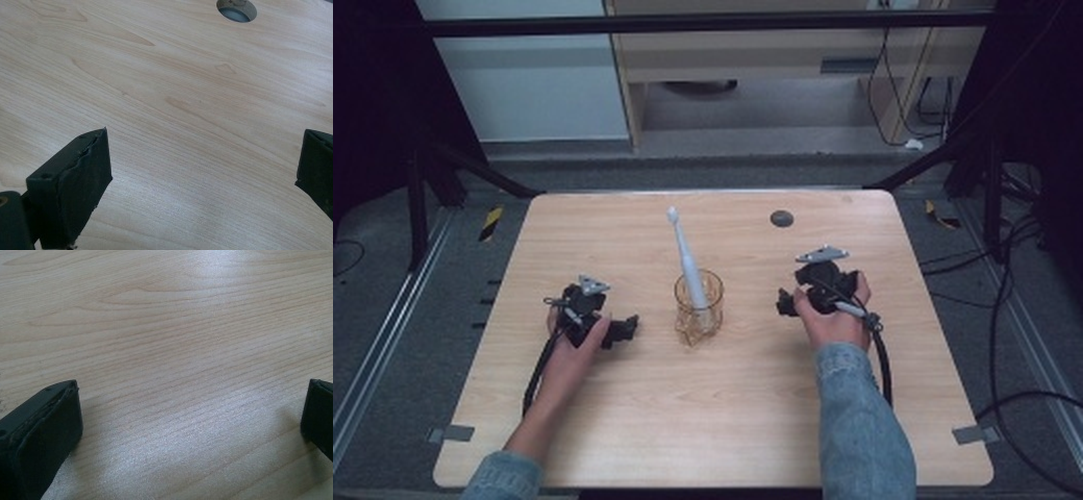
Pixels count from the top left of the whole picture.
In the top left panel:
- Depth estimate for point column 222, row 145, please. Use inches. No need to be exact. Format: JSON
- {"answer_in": 7}
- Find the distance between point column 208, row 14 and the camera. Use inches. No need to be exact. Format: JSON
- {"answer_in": 10}
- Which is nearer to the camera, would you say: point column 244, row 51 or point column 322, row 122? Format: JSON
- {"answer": "point column 322, row 122"}
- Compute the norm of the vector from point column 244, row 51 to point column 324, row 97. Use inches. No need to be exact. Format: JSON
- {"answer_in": 4}
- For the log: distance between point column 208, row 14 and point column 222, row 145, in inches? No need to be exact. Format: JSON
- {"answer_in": 6}
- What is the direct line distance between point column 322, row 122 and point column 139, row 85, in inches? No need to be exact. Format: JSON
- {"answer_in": 7}
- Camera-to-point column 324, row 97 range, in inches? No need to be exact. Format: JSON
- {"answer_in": 8}
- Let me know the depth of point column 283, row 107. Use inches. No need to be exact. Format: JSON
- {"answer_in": 8}
